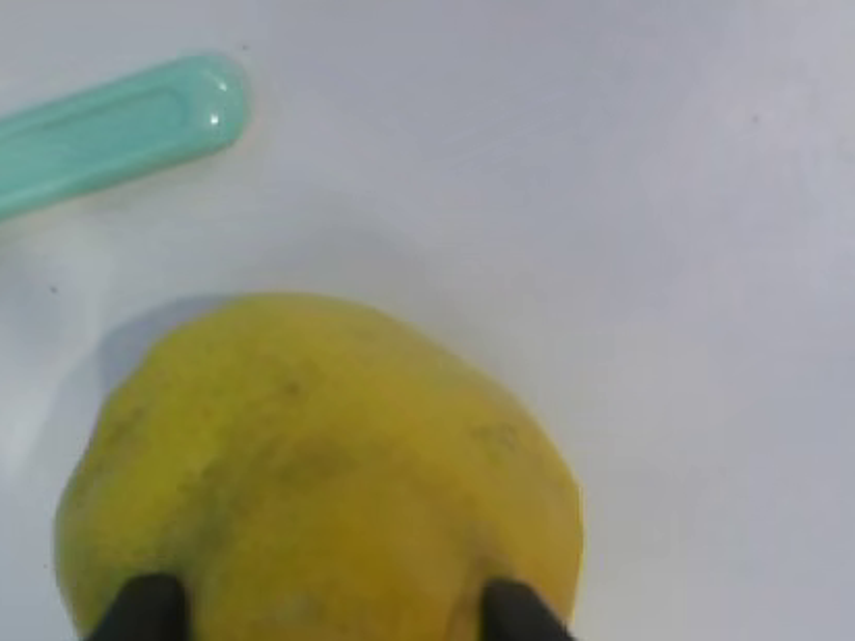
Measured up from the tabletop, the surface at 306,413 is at 5.2 centimeters.
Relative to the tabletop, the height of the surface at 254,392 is 4.7 centimeters.
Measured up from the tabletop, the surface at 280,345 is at 3.9 centimeters.
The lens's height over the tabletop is 17.3 centimeters.
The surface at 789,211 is 0.0 centimeters above the tabletop.
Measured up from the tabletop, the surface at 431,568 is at 7.1 centimeters.
